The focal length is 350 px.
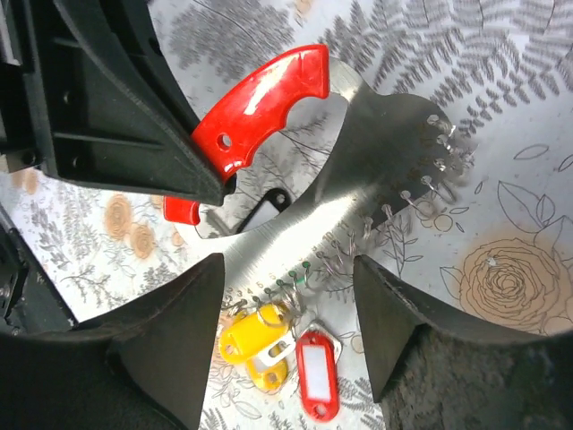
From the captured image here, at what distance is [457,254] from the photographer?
0.16m

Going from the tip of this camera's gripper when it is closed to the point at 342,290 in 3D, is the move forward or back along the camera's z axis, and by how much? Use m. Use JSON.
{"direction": "forward", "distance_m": 0.040}

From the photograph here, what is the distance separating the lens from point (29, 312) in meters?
0.38

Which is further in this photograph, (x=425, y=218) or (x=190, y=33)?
(x=190, y=33)

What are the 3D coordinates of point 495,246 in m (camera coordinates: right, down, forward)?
(0.090, 0.012, 0.153)

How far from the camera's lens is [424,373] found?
69mm

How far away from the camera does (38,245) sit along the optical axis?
0.38 metres

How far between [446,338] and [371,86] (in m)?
0.15

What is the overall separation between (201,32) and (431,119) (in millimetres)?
185

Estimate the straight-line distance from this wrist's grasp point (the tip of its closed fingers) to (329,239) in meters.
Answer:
0.05

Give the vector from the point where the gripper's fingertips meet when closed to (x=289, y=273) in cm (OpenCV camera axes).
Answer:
(0.1, 1.3, 5.7)

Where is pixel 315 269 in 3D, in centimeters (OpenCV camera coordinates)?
(1.5, 2.8, 19.7)

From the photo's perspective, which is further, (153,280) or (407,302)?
(153,280)

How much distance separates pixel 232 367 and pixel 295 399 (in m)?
0.05

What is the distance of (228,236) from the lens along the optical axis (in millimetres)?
232

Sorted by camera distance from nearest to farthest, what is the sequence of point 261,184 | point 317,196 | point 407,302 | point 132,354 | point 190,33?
point 132,354 < point 407,302 < point 317,196 < point 261,184 < point 190,33

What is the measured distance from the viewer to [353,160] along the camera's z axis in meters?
0.19

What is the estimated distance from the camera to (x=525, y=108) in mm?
149

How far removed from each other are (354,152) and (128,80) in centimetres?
11.2

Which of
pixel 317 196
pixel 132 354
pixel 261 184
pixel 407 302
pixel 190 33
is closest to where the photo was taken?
pixel 132 354

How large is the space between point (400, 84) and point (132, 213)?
228 millimetres

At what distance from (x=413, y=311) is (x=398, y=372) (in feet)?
0.05

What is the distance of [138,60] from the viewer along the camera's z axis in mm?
159

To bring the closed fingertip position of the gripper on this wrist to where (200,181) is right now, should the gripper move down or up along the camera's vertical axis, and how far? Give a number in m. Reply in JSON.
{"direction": "up", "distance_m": 0.036}

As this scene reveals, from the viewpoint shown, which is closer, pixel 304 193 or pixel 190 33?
pixel 304 193

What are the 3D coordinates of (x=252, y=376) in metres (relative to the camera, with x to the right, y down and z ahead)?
(-0.023, 0.097, 0.214)

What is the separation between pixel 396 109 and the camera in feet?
0.58
